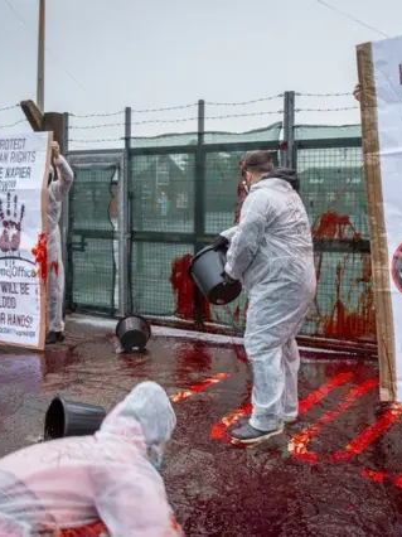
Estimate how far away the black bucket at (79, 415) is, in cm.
300.8
